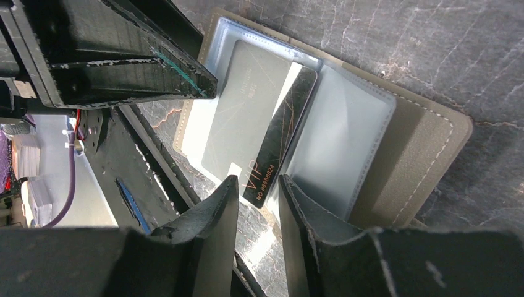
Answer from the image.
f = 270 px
I need to move sideways to line up with the black credit card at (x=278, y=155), and the move is 1 cm right.
